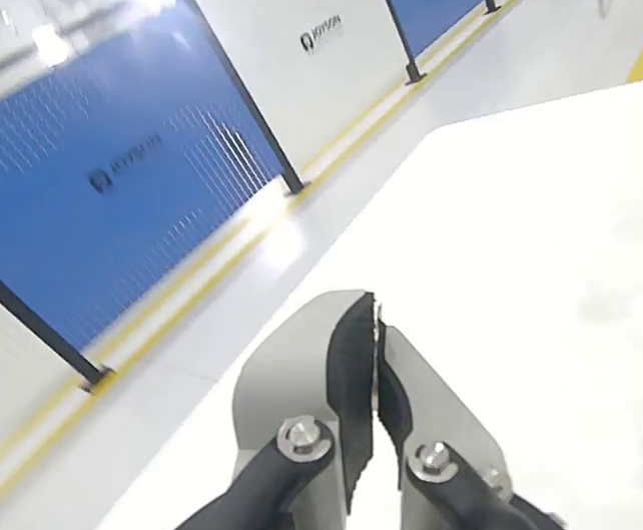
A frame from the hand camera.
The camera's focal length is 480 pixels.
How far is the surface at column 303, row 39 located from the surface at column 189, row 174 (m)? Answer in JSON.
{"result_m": 1.10}
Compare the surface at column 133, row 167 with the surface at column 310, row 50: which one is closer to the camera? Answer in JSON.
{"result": "surface at column 133, row 167"}
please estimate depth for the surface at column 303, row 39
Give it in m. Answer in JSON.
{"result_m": 2.89}
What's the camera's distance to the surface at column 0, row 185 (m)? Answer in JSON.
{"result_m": 1.91}
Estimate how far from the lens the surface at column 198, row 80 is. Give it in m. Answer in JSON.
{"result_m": 2.45}
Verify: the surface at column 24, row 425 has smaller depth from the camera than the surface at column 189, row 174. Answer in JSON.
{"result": true}
